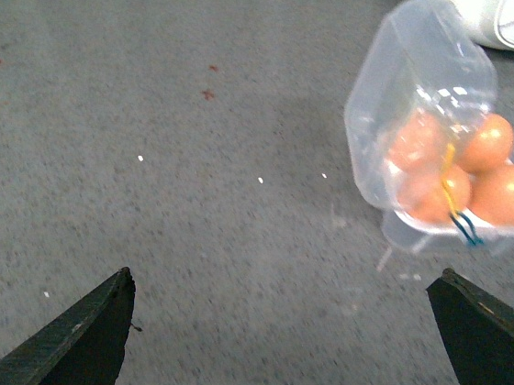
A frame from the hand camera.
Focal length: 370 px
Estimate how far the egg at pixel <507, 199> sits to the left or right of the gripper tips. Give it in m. 0.150 meters to the right to line up with the egg at pixel <507, 199>.
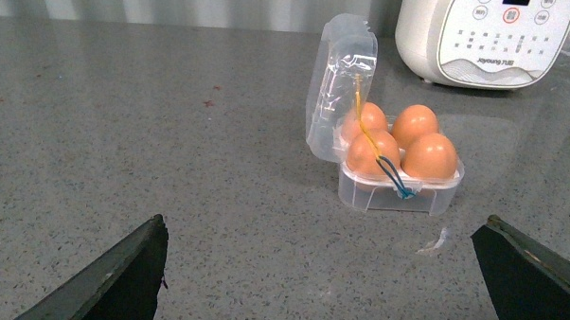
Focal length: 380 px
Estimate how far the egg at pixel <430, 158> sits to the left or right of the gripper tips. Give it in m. 0.101 meters to the right to line up with the egg at pixel <430, 158>.
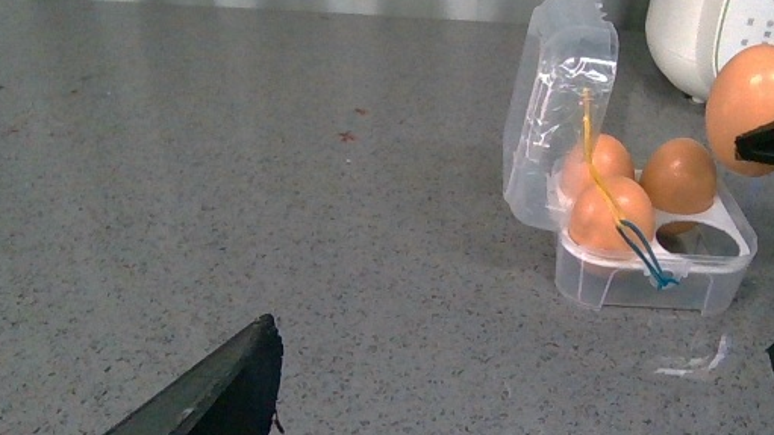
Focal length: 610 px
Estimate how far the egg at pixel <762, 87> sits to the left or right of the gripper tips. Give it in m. 0.111 meters to the right to line up with the egg at pixel <762, 87>.
